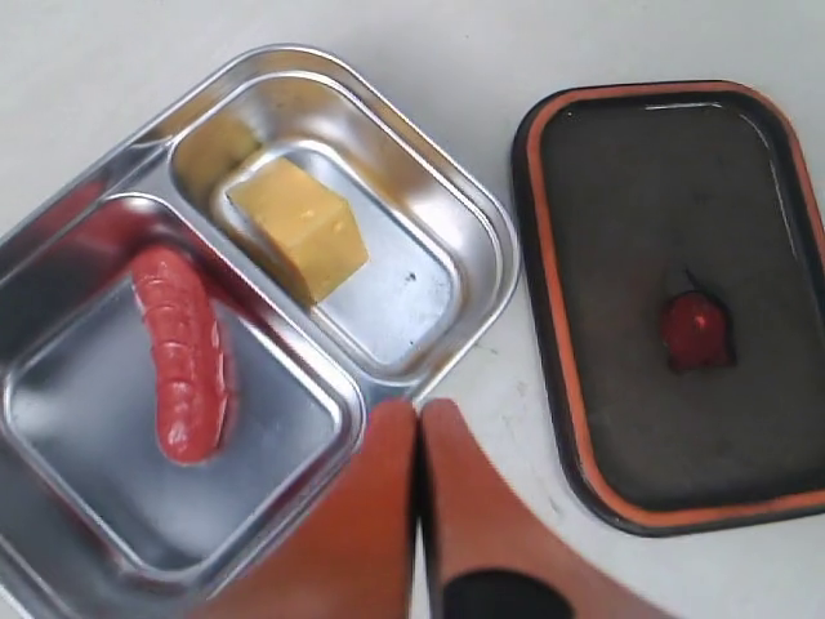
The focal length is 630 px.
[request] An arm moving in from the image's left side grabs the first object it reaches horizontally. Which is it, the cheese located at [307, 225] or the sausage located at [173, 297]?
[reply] the sausage
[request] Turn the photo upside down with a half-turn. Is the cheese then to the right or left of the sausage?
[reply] left
